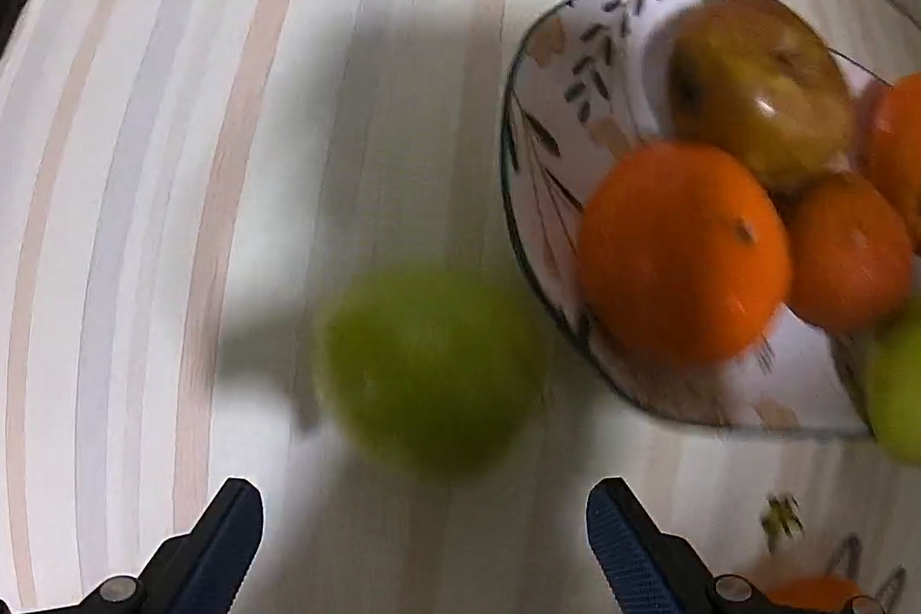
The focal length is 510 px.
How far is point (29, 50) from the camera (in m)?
0.157
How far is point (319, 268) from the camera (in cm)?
16.0
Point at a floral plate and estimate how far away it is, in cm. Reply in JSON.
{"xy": [583, 99], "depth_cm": 15.0}
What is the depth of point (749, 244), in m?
0.105
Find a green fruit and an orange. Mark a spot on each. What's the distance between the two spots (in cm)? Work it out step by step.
Green fruit: at (429, 360), depth ≈ 11.1 cm
Orange: at (680, 247), depth ≈ 10.7 cm
Offset across the image ≈ 6.4 cm
Depth offset = 11.1 − 10.7 = 0.4 cm
Straight-line distance = √(offset across the image² + depth offset²) = √(6.4² + 0.4²) = 6.4 cm
